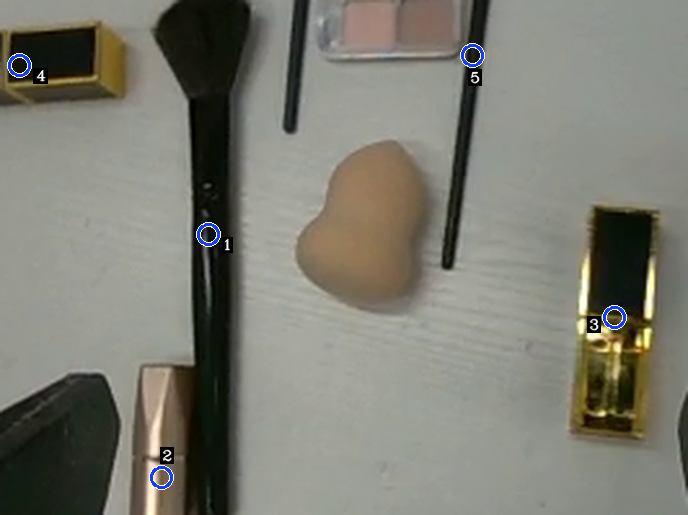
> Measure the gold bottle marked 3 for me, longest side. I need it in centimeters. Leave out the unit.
7.4
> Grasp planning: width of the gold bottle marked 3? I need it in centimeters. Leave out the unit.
2.3
